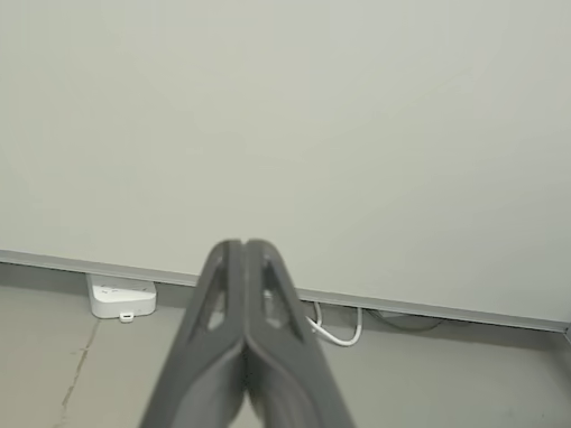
- Can you tell how far the surface at column 318, row 127 is from the camera (meters)? Return JSON.
- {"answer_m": 0.68}
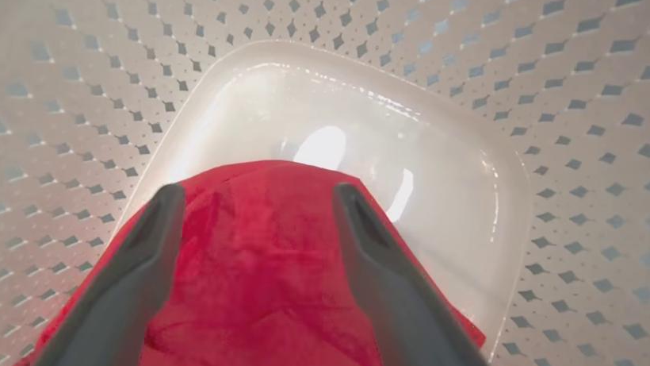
- Can you tell how far the surface at column 468, row 28 is from the camera (meters)? Return JSON.
- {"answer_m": 0.15}
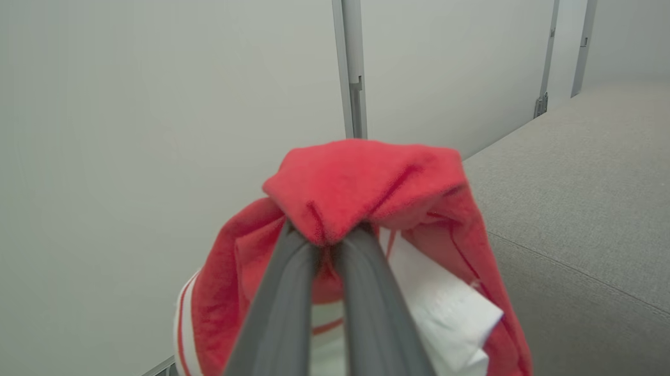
- Can you tell how far the surface at column 571, row 195 is from the camera (meters)? Return JSON.
- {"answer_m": 0.44}
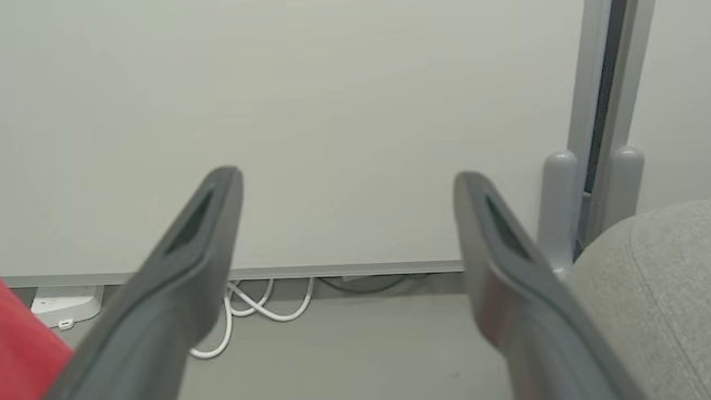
- Can you tell how far the surface at column 348, row 186 is from the camera (meters)? Return JSON.
- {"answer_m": 0.68}
